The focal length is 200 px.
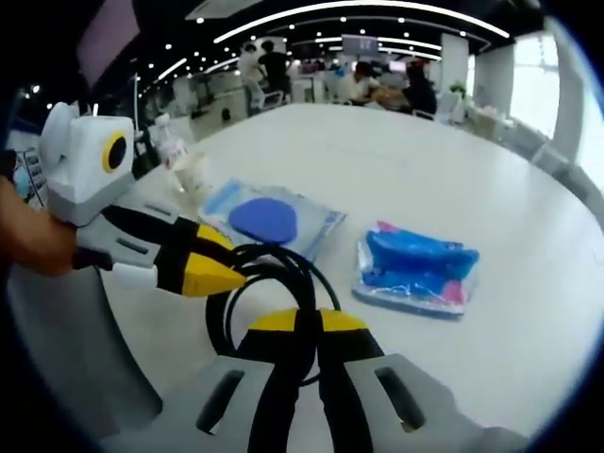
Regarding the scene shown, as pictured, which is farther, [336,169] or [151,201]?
[336,169]

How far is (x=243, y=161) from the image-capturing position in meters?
0.458

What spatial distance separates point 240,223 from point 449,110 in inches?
109.14

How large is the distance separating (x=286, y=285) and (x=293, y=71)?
380.0cm

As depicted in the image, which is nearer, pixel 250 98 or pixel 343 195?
pixel 343 195

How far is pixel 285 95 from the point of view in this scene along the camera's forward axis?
2687 mm

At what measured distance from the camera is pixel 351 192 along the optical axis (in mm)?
324

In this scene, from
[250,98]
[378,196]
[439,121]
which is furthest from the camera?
[250,98]

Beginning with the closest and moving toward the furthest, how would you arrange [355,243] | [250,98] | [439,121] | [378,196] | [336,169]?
1. [355,243]
2. [378,196]
3. [336,169]
4. [439,121]
5. [250,98]

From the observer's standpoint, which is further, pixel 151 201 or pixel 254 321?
pixel 254 321

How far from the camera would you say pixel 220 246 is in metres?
0.151

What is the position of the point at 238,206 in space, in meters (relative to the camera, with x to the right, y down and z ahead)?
(-0.107, -0.026, 0.303)

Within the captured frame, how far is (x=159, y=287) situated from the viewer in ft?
0.319

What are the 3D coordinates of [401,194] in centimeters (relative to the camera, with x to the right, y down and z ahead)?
(16.1, -4.7, 31.0)

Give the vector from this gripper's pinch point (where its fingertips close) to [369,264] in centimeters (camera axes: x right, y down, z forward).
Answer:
(5.3, -1.3, 6.5)

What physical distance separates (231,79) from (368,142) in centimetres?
493.7

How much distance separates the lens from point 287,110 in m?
0.908

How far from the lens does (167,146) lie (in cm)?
31.4

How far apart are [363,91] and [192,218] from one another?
2.511 meters

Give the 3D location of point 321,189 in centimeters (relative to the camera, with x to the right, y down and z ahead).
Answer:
(2.6, -5.7, 33.7)

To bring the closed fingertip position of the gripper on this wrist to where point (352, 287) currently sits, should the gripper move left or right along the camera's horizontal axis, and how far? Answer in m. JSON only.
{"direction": "right", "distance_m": 0.037}

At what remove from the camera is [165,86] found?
10.247 ft

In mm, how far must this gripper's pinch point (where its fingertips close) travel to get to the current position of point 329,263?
98

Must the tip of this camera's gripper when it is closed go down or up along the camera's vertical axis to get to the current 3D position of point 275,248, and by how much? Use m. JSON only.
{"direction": "up", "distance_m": 0.035}

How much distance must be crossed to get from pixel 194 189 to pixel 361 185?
0.297 meters

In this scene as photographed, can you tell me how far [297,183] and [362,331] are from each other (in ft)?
1.005

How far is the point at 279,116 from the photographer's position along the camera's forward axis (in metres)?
0.811
